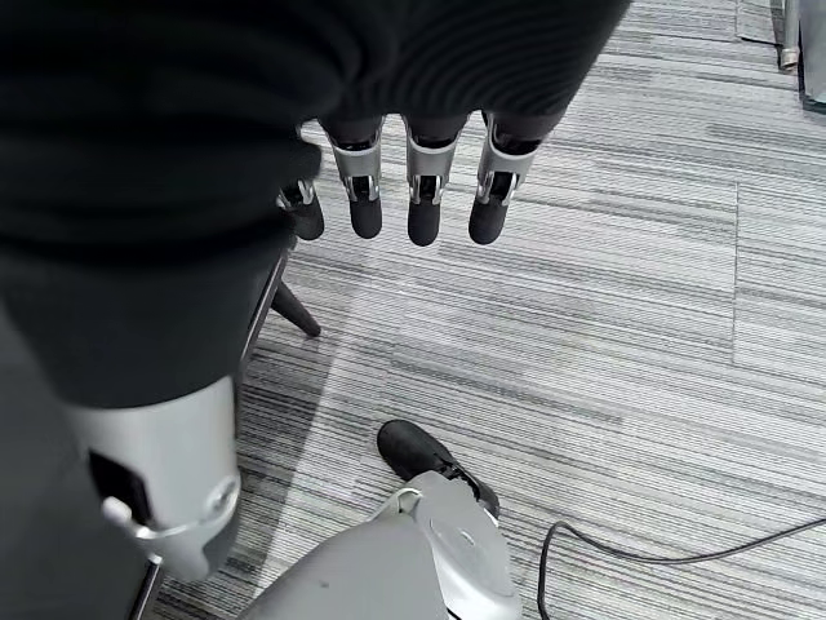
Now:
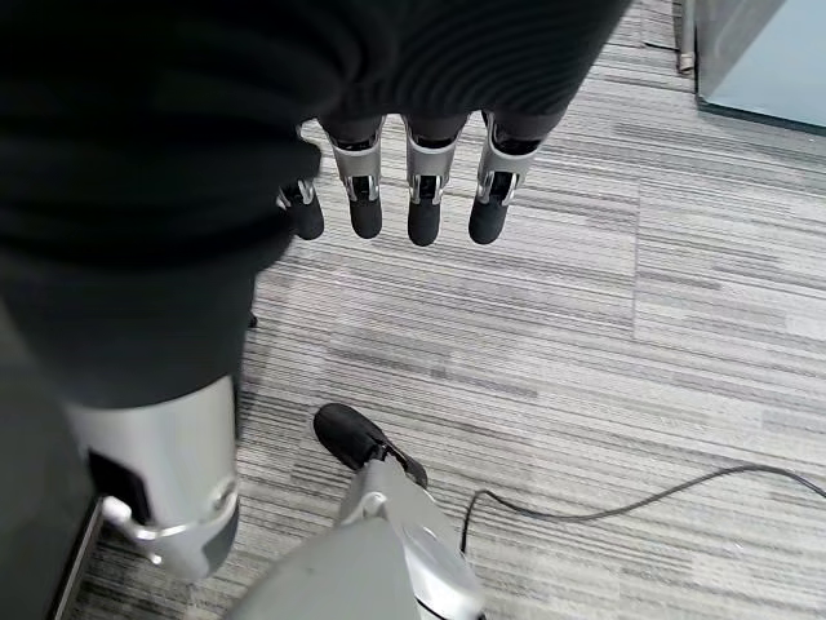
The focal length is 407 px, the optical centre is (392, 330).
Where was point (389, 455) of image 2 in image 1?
[458, 478]
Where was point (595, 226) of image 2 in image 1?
[689, 236]
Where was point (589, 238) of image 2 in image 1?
[681, 249]
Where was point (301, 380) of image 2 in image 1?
[363, 392]
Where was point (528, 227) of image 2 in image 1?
[611, 236]
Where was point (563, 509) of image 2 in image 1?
[650, 550]
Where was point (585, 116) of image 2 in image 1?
[675, 116]
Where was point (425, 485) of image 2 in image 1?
[496, 513]
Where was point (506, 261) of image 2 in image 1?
[585, 273]
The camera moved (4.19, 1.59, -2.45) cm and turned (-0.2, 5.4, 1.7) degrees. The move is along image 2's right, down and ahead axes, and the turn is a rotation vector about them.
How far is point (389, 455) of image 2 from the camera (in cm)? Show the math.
Same point in image 1: (458, 478)
Lens distortion: small
With the camera's turn undone = (458, 478) rotated by (0.2, -5.4, -1.7) degrees = (423, 473)
Parallax in x = 423 - 389 = 34 px
Pixels from centre = 423 - 392 = 31 px
Depth = (focal length · move right - pixels from centre · move ahead) / parallax = (407 · 4.19 - 31 · (-2.45)) / 34 = (1705.33 - (-75.95)) / 34 = 1781.28 / 34 = 52.4 cm
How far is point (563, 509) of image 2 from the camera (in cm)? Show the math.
Same point in image 1: (650, 550)
Lens distortion: small
With the camera's turn undone = (650, 550) rotated by (0.2, -5.4, -1.7) degrees = (605, 530)
Parallax in x = 605 - 563 = 42 px
Pixels from centre = 605 - 392 = 213 px
Depth = (focal length · move right - pixels from centre · move ahead) / parallax = (407 · 4.19 - 213 · (-2.45)) / 42 = (1705.33 - (-521.85)) / 42 = 2227.18 / 42 = 53.0 cm
